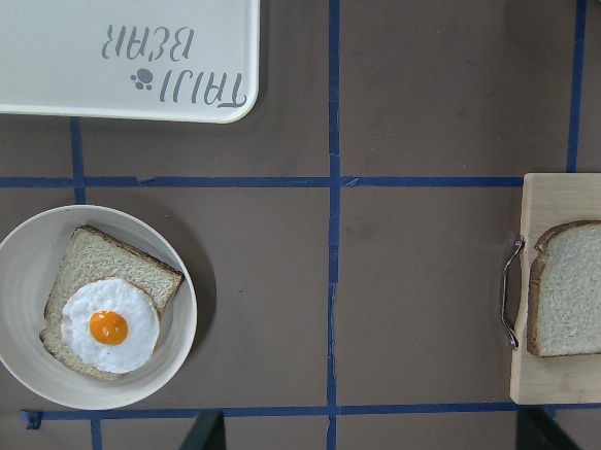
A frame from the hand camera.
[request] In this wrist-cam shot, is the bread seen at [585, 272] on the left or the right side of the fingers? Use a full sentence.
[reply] Relative to the gripper, the bread seen at [585, 272] is on the right.
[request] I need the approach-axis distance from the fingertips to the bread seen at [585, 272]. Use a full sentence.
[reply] The approach depth from the fingertips to the bread seen at [585, 272] is about 0.306 m.
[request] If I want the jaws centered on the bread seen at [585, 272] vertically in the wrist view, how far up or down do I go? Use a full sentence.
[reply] In the tool frame, the bread seen at [585, 272]'s up/down displacement from the approach line is 0.005 m up.
